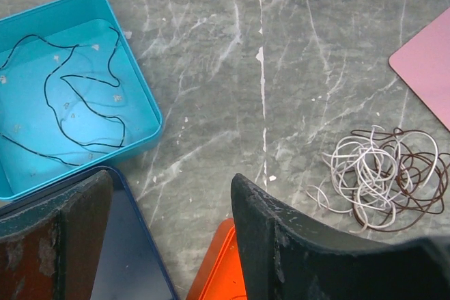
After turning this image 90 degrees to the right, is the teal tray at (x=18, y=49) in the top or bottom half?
top

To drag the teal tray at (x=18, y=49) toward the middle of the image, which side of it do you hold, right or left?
right

